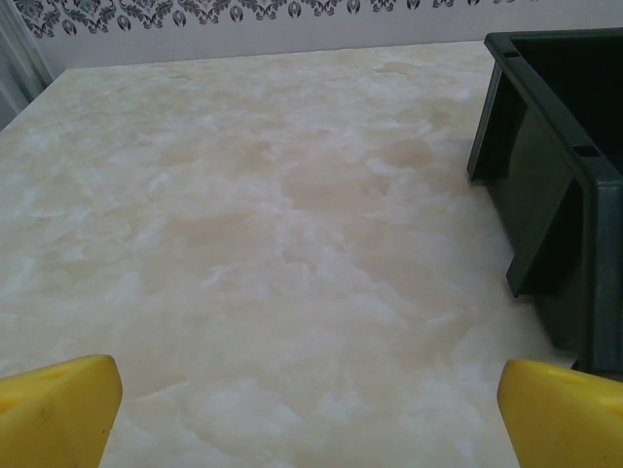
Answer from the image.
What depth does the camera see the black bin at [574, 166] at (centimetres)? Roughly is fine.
13 cm
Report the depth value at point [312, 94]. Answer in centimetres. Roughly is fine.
35 cm
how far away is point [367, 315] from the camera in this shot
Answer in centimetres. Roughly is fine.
19 cm
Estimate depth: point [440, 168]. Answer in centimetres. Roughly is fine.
26 cm
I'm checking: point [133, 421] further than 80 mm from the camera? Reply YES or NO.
YES
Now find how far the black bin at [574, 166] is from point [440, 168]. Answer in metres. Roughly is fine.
0.13 m
